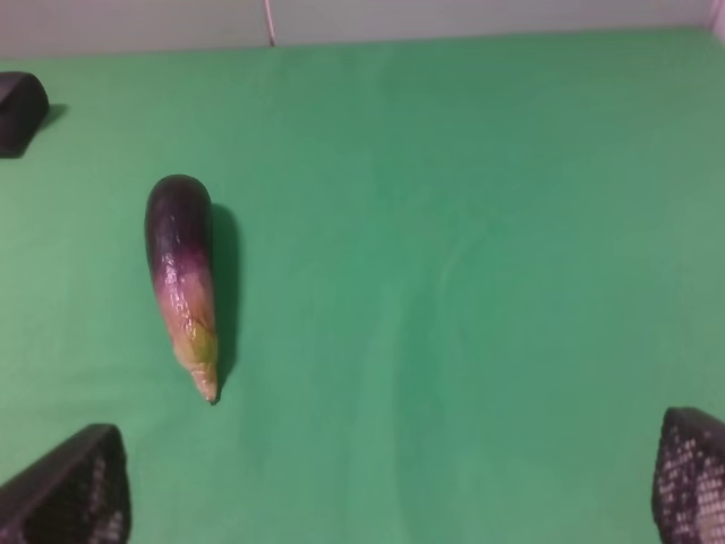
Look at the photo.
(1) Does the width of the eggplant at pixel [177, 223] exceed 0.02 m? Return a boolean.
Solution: true
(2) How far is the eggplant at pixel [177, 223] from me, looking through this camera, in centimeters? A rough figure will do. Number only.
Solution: 45
